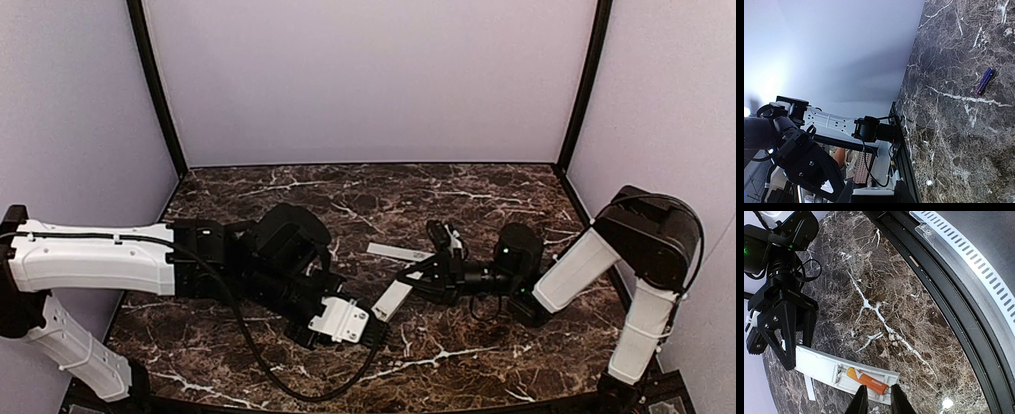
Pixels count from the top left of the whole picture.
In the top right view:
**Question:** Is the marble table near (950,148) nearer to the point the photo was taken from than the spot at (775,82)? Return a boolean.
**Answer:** true

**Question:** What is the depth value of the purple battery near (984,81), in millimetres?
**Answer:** about 188 millimetres

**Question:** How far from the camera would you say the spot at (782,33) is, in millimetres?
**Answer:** about 623 millimetres

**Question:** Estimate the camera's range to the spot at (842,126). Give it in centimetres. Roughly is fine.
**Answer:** about 53 centimetres

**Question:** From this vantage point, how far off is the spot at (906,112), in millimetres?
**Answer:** about 537 millimetres

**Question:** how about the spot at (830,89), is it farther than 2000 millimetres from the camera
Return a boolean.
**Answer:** false

